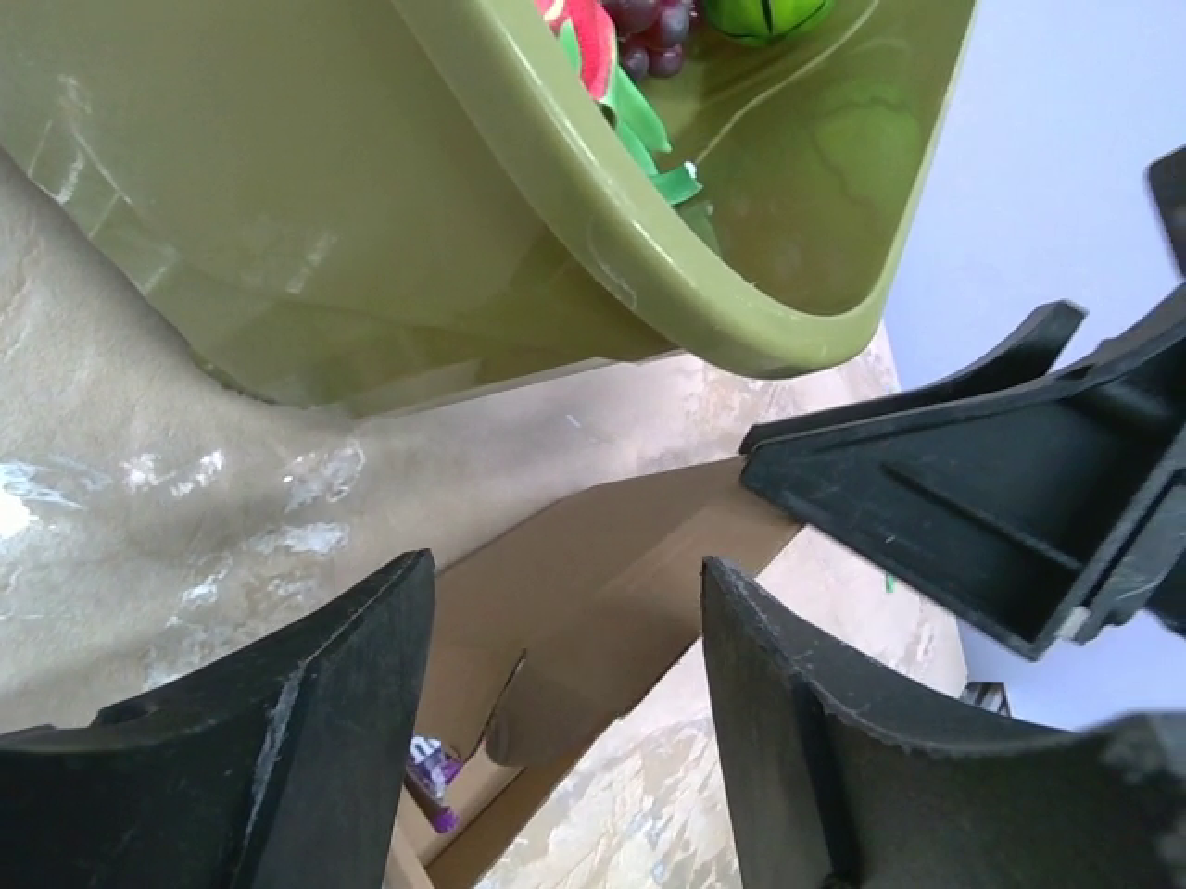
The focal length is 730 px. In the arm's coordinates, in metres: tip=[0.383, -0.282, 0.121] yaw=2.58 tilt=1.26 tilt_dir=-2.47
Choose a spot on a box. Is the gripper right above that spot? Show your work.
Box: pixel (566, 615)
Spot straight below the gripper: (317, 598)
Gap right in the picture ≈ 0.015 m
Gap up in the picture ≈ -0.008 m
Picture right, in the arm's axes = (cos(yaw), sin(yaw)) = (cos(2.58), sin(2.58)) = (-0.846, 0.533)
Picture up, in the arm's axes = (-sin(yaw), cos(yaw)) = (-0.533, -0.846)
Move = gap right × picture right + gap up × picture up = 0.015 × (-0.846, 0.533) + (-0.008) × (-0.533, -0.846) = (-0.008, 0.015) m
Target = tip + move = (0.383, -0.282) + (-0.008, 0.015) = (0.375, -0.267) m
Length of the move = √((-0.008)² + 0.015²) = 0.017 m
Lined up (within 0.02 m)? 0.017 < 0.02, so yes
